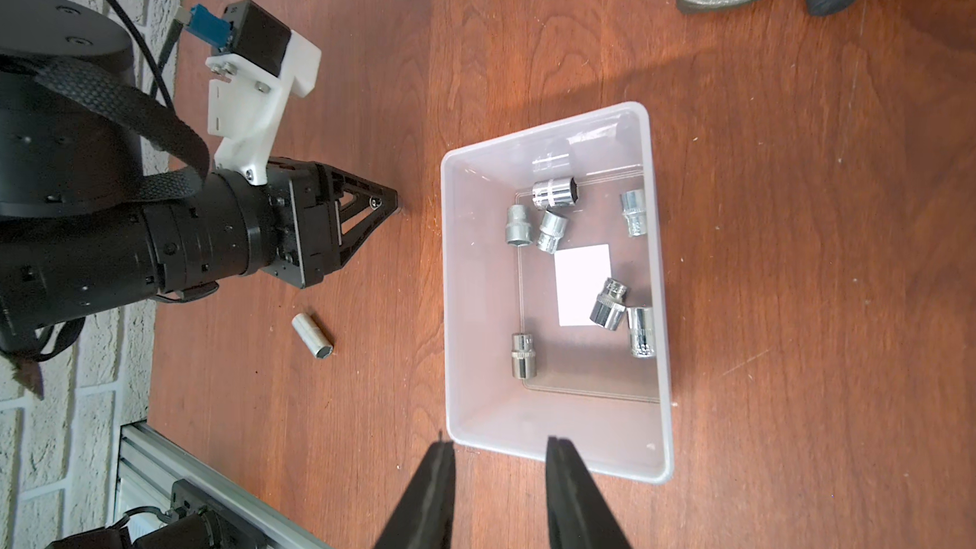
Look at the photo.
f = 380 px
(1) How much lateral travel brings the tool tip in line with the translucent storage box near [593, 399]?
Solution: right 5.4 centimeters
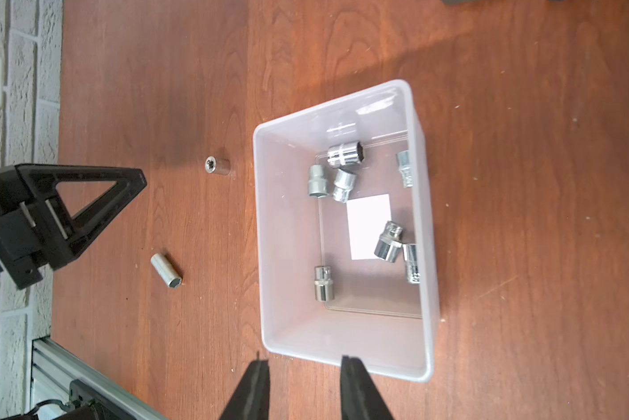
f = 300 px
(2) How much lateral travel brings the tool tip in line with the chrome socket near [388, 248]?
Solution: right 5.8 centimeters
